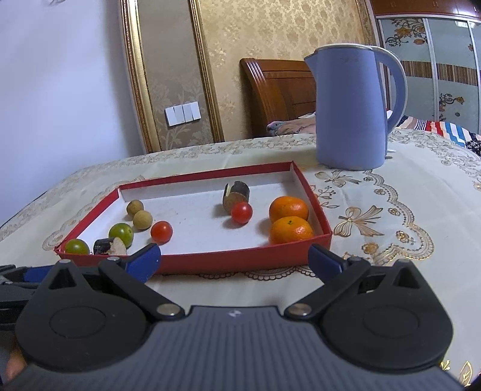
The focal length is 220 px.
Which way should the wrist shift in the image, right or left, to go from hovering above the red cherry tomato located at (241, 213) to hovering above the tall lilac kettle? Right
Is the list [the red cherry tomato located at (241, 213), the tall lilac kettle] already sorted by image x from smallest to largest, with x growing rightward? Yes
In a y-up frame laid over the photo, is the y component of the offset vector from the red cherry tomato located at (241, 213) toward the tall lilac kettle positive or negative? Positive
If a lamp at the camera lit two equally pale objects, which would get more light, the orange located at (291, 228) or the tall lilac kettle? The orange
In a smallest-to-largest lineup, would putting the red cherry tomato located at (241, 213) before the tall lilac kettle be a mistake? No
